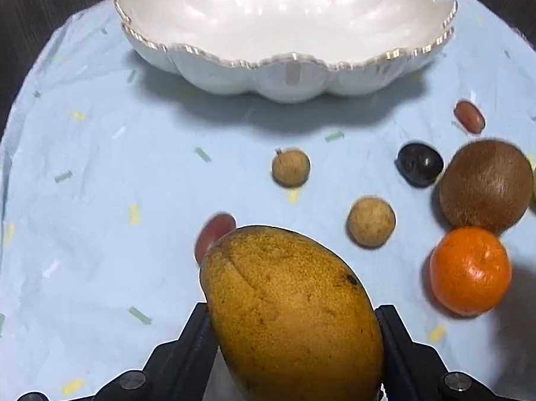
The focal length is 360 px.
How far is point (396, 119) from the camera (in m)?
0.255
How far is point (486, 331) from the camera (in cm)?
17.0
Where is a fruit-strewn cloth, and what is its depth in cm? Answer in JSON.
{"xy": [113, 163], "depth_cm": 22.2}
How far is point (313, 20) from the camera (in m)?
0.324
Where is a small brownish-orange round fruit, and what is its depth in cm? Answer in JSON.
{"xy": [471, 270], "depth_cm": 15.7}
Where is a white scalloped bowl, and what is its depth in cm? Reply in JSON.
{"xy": [284, 19], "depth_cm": 32.2}
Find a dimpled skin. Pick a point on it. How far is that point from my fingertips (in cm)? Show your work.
Where the fingertips would meet: at (293, 313), depth ≈ 13.1 cm
Dimpled skin: at (297, 331), depth ≈ 9.1 cm
Ahead = object depth − fingertip depth = 9.1 − 13.1 = -4.0 cm
Right of the fingertips ≈ 0.1 cm
Down from the fingertips ≈ -0.6 cm
Straight-line distance = √(ahead² + right² + down²) = √((-4.0)² + 0.1² + (-0.6)²) = 4.0 cm
